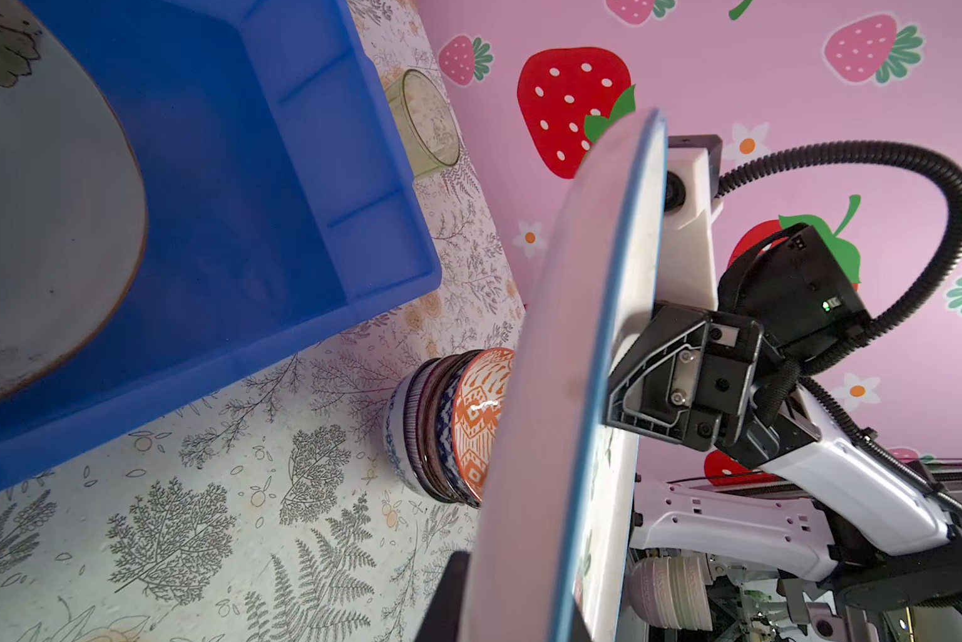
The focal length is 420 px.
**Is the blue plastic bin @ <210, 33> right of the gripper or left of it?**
left

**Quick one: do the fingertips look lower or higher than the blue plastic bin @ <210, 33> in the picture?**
lower

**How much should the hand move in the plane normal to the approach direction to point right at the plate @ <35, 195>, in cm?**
20.6 cm left, 5.5 cm up

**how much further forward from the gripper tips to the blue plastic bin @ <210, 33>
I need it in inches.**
12.1 in

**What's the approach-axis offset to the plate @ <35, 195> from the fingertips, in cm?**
13.4 cm

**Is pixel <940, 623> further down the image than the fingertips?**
yes

